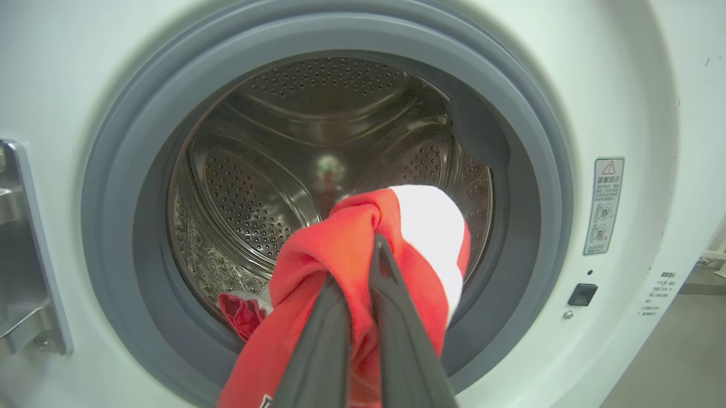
- Work out how far pixel [657, 44] is from the camera's viewpoint.
A. 0.091 m B. 0.243 m C. 0.148 m D. 0.055 m
- C
- Work out how far pixel [128, 228] is from the camera's viewpoint.
A. 0.091 m B. 0.163 m C. 0.051 m
- B
- Work out how far pixel [569, 233] is from the camera's viewpoint.
A. 0.211 m B. 0.145 m C. 0.100 m D. 0.069 m
- A
